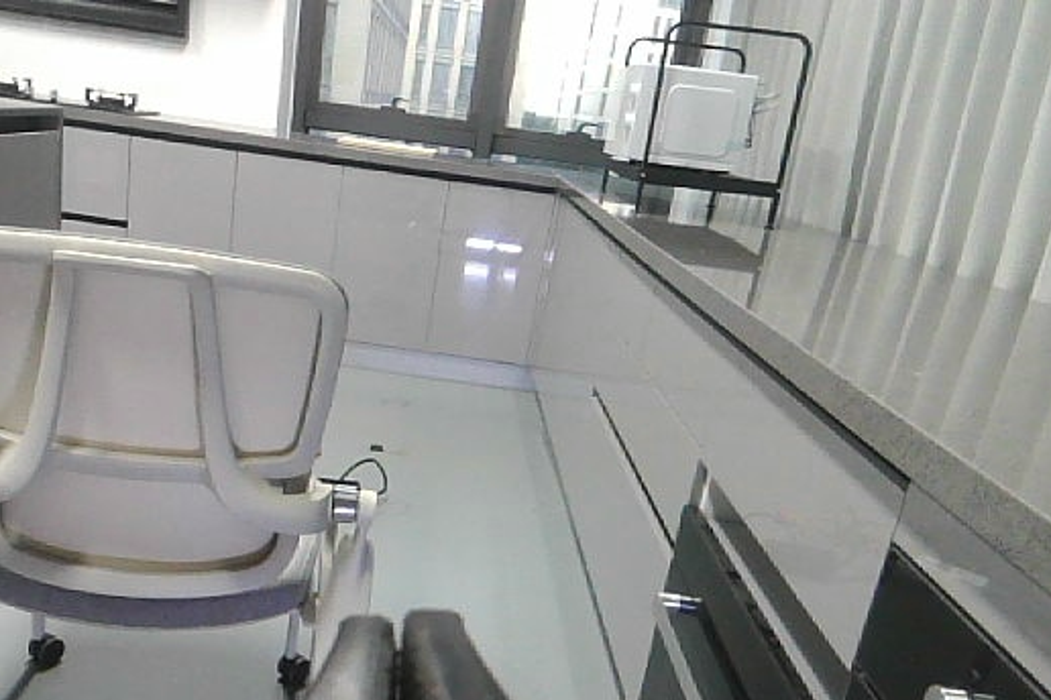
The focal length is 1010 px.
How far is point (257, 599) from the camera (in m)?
1.248
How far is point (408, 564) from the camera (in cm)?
234.2
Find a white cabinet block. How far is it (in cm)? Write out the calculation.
Position in the image: (184, 184)
Endpoints: (130, 190), (231, 197)
Size in pixels = √((231 - 130)² + (197 - 190)²) = 101 px
Physical size ≈ 38.6 cm
Distance from the camera = focal length × physical size / size in pixels = 1010 × 38.6 / 101 = 386.0 cm
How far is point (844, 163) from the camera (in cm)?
269.7
